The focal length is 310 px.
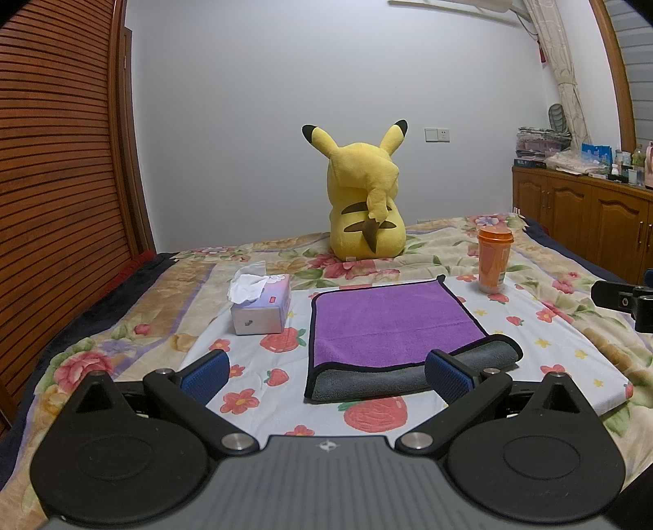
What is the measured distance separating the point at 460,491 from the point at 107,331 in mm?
683

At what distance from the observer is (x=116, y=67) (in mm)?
635

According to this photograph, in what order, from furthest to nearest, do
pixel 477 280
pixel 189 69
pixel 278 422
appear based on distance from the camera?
pixel 189 69 > pixel 477 280 > pixel 278 422

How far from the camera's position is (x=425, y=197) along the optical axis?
1833 mm

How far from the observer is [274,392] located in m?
0.381

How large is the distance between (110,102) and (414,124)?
5.342 ft

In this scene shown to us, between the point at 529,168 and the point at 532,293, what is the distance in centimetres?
150.1

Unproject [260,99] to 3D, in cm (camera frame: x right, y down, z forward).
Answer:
(-41.6, -109.4, 155.1)

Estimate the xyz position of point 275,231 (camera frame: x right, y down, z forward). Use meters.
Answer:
(-0.338, -0.316, 1.871)

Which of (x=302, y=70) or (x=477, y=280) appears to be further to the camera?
(x=302, y=70)

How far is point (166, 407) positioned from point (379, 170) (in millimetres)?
816

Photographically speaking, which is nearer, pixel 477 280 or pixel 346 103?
pixel 477 280

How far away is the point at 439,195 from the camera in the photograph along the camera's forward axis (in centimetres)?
182.8

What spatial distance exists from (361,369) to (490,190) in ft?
6.333

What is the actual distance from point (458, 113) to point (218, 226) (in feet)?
5.630

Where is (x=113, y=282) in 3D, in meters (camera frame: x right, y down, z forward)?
(-0.619, 0.002, 0.710)

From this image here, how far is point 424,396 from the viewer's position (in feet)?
1.143

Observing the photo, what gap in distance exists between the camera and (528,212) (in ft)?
5.508

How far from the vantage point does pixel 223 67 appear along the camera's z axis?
1.445 m

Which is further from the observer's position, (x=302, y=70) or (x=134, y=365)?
(x=302, y=70)

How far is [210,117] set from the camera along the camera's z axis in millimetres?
1564

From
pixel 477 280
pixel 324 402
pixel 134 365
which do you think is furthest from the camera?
pixel 477 280
